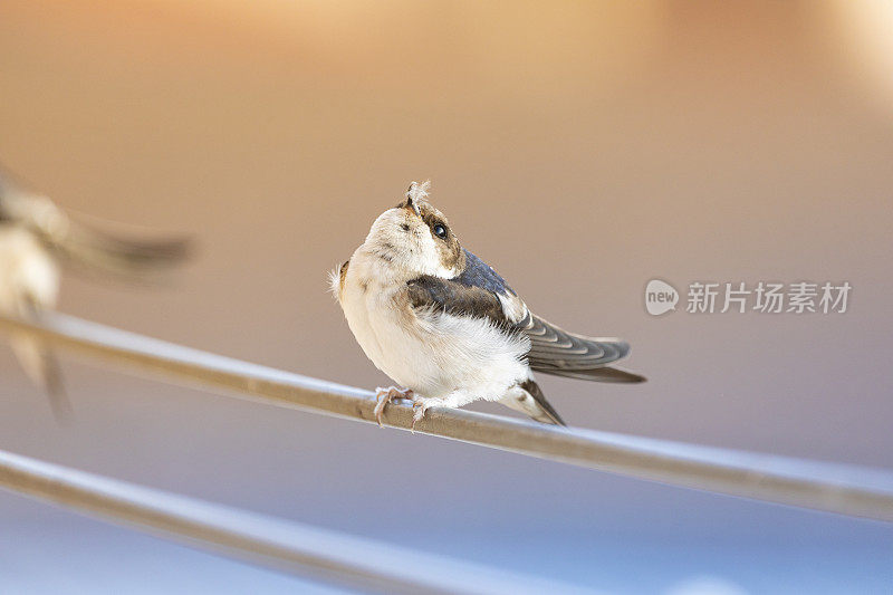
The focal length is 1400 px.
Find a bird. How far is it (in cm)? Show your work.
Location: (454, 320)
Edges: (349, 258), (642, 381)
Size in the image = √((642 − 349)² + (381 − 258)²) = 318 px
Physical size ≈ 10.4 cm
Depth = focal length × physical size ÷ size in the image = 1400 × 10.4 ÷ 318 = 45.8 cm
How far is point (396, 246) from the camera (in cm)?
45.3
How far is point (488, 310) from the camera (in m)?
0.466
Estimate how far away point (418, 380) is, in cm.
45.9
